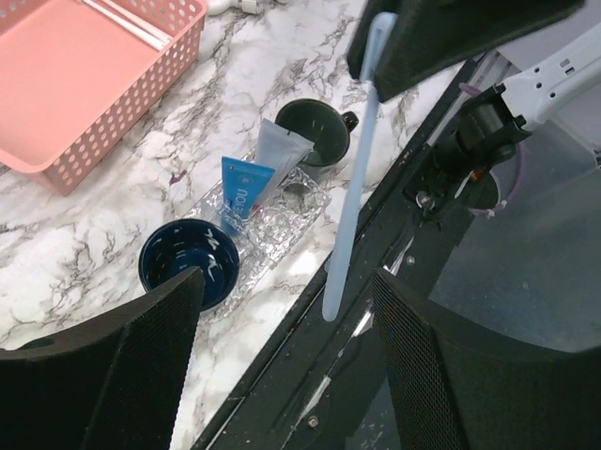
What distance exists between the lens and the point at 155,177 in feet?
1.461

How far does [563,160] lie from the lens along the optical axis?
2.189 feet

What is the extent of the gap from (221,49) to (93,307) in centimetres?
39.1

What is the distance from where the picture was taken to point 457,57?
0.142m

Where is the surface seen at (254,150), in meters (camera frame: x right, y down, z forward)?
(-0.067, -0.106, 0.495)

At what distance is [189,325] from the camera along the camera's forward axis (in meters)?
0.131

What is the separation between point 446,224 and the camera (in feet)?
1.784

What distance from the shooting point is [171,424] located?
115 mm

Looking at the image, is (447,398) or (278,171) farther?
(278,171)

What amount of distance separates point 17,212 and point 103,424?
16.36 inches

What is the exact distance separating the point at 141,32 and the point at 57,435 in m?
0.555

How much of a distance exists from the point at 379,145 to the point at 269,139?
0.274 m

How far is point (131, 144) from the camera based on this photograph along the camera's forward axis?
1.477ft

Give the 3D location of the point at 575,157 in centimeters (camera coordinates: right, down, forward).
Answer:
(50.7, -13.6, 68.0)

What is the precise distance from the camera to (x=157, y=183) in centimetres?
44.4

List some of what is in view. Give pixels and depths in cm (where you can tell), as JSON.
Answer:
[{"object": "green mug", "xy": [315, 131], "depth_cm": 47.9}, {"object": "ribbed clear tray", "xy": [293, 223]}, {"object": "navy mug", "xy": [186, 263]}, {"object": "toothbrush", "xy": [353, 178]}]

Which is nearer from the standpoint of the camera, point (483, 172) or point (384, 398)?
point (384, 398)

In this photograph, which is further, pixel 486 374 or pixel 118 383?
pixel 118 383
